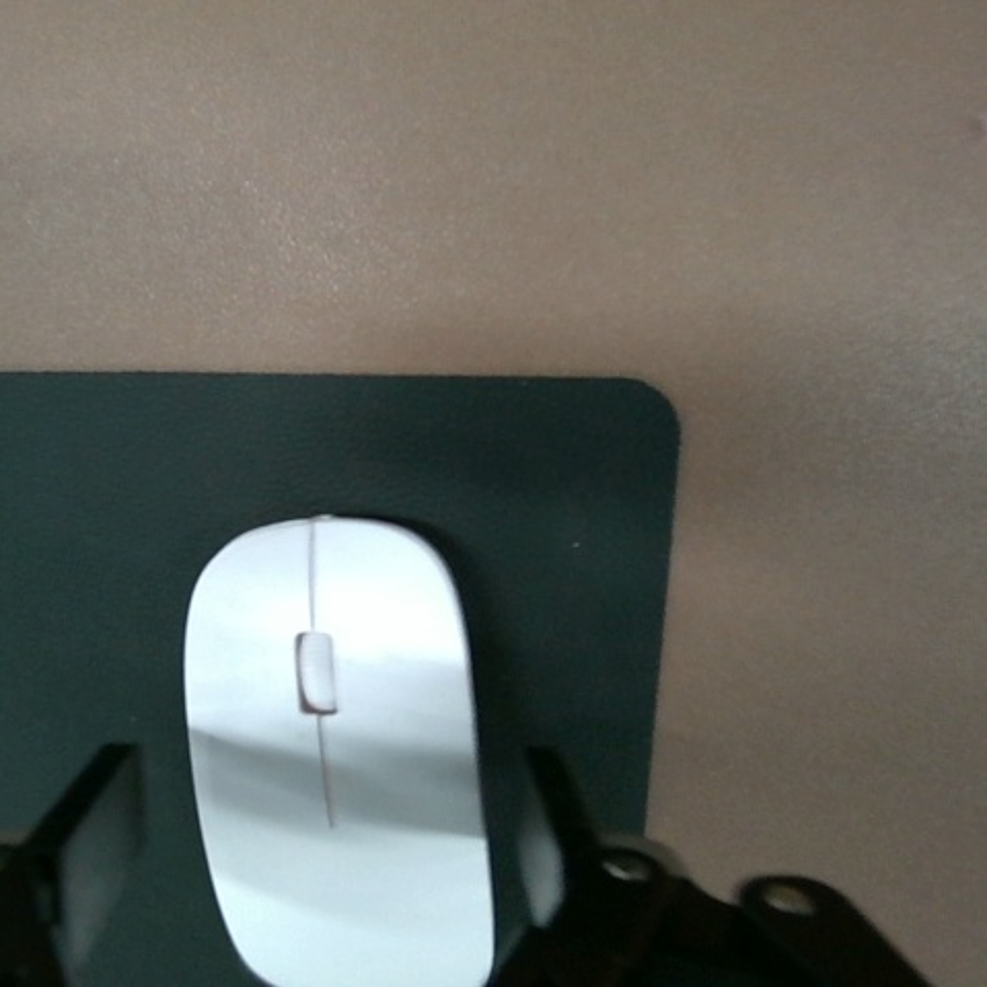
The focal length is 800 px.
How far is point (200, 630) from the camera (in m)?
0.15
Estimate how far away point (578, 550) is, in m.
0.16
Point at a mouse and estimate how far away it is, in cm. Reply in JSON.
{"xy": [327, 669], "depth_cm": 14.8}
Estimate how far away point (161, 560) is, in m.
0.17
